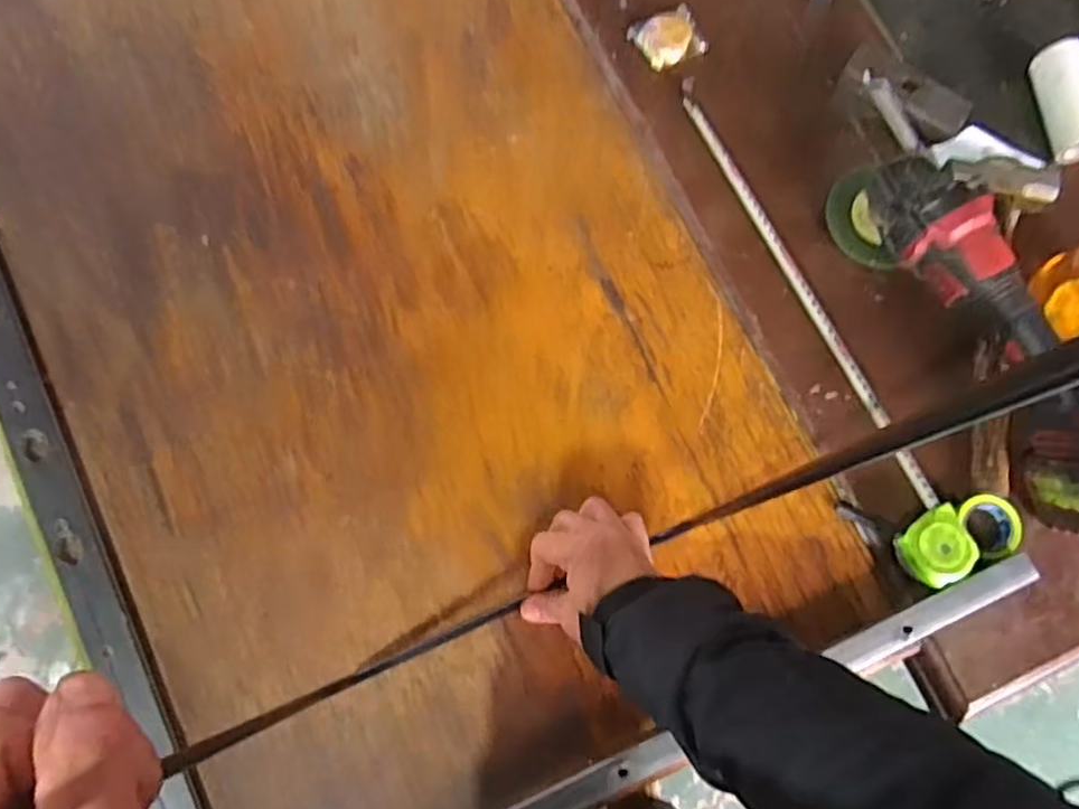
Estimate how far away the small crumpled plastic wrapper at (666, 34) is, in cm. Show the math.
Edge pixels: (634, 48), (695, 20)
Actual span ≈ 6.6 cm
Span in pixels = sqrt((695 - 634)^2 + (48 - 20)^2) = 67 px
Focal length ≈ 740 px
Depth = focal length * actual span / span in pixels = 740 * 6.6 / 67 = 72.9 cm
